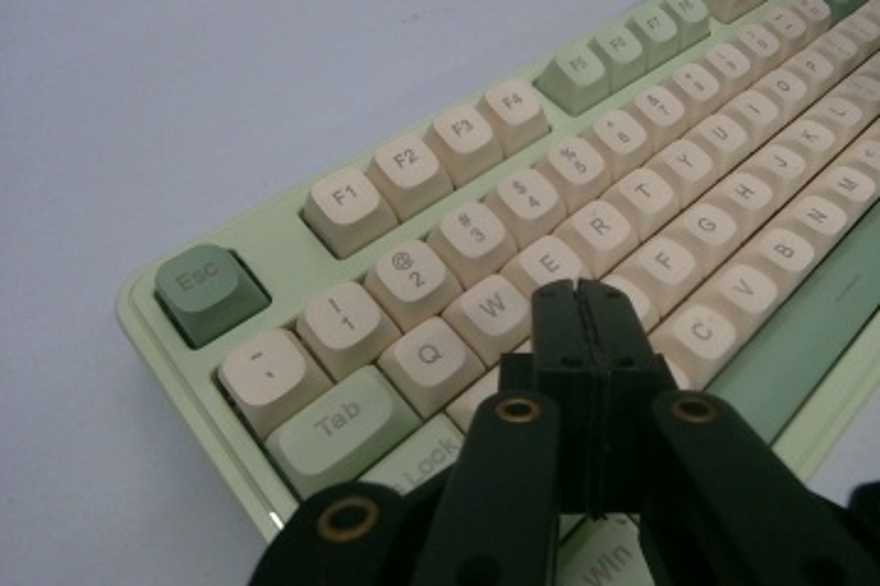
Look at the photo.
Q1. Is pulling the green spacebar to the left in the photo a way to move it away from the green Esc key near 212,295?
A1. no

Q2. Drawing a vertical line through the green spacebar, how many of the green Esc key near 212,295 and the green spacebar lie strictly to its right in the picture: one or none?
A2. none

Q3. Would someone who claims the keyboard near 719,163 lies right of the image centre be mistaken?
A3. no

